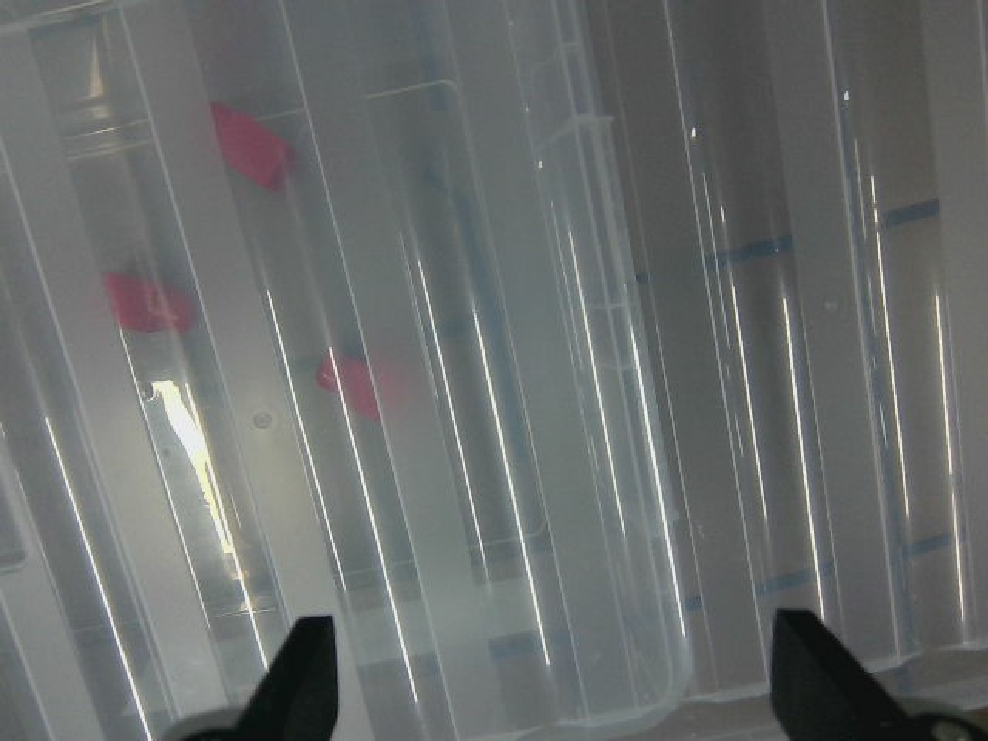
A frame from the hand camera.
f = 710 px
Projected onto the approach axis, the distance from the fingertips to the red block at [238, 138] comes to 304 millimeters.
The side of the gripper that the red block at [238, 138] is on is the left.
